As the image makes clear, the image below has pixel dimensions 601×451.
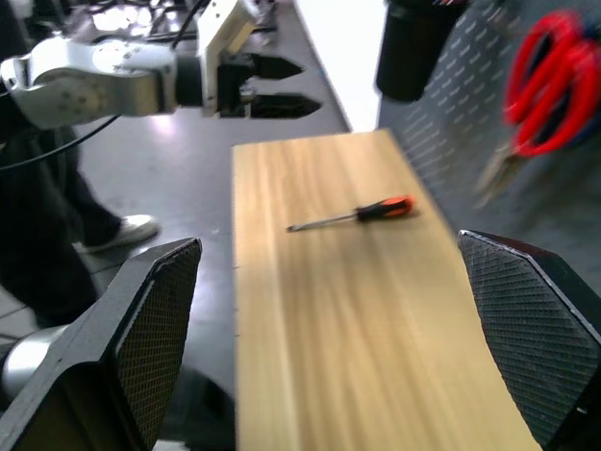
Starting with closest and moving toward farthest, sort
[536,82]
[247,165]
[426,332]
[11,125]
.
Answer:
[536,82] → [11,125] → [426,332] → [247,165]

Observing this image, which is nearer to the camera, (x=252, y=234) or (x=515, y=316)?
(x=515, y=316)

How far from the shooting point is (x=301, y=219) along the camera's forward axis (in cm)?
53.3

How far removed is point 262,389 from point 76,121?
29.5cm

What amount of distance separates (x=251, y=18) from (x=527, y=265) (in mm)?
316

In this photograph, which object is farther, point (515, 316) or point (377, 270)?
point (377, 270)

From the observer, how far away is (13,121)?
0.314m

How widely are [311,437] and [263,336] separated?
11.1 cm

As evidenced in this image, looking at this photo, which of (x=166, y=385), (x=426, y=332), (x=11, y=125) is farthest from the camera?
(x=426, y=332)

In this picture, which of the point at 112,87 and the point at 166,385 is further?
the point at 112,87

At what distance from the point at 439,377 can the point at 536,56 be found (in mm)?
281

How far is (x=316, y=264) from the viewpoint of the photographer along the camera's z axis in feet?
1.541

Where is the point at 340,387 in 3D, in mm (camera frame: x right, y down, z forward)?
(38, 153, 359)

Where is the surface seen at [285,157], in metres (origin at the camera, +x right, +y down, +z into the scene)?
(-0.026, -0.118, 0.656)

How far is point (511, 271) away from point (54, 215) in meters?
1.016

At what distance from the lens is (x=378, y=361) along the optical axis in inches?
14.73

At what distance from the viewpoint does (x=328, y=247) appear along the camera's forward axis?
1.609 feet

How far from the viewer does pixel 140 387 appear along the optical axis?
66 millimetres

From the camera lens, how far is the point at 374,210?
0.519 metres

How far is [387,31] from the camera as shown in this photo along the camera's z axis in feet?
1.272

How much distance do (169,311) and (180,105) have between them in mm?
318

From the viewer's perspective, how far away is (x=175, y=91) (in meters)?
0.341

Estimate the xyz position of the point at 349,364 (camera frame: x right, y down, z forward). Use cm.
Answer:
(4.8, 13.7, 37.4)
